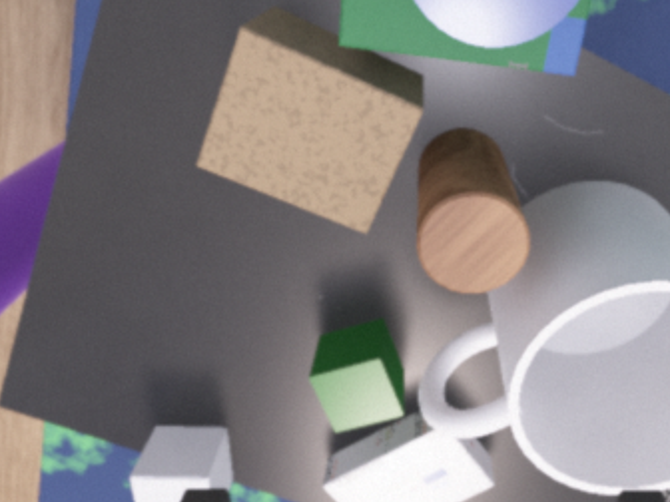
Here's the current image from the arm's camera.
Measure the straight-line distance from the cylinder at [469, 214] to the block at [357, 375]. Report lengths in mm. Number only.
110
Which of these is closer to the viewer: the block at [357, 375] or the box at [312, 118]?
box
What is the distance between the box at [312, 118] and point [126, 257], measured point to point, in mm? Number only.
133
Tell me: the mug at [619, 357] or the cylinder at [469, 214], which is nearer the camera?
cylinder
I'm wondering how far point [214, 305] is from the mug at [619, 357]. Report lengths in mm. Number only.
188
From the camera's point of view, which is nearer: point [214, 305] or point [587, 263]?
point [587, 263]
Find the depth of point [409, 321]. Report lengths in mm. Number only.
307
